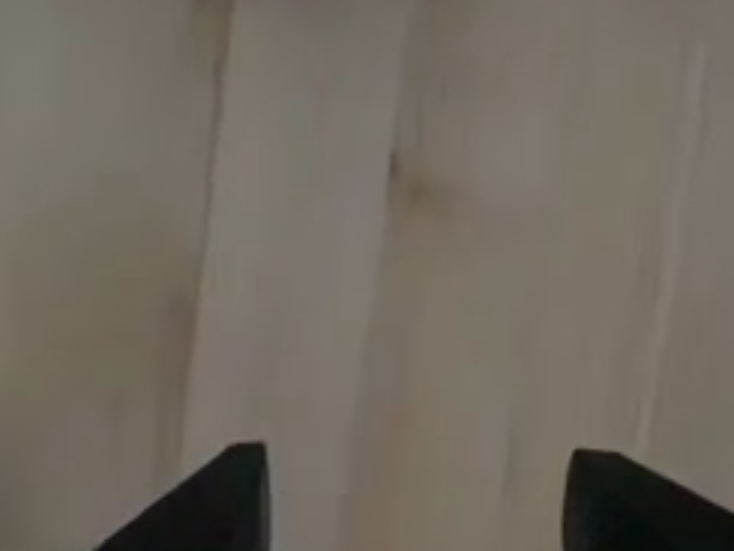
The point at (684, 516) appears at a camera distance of 0.084 meters.
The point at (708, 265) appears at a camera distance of 0.294 meters.
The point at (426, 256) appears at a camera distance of 0.264 meters.
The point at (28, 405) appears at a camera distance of 0.233 meters.
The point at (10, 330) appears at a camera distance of 0.230 meters.
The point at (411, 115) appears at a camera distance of 0.260 meters.
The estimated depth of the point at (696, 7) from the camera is 0.286 meters.
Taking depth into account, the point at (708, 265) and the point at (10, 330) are 0.199 meters apart.
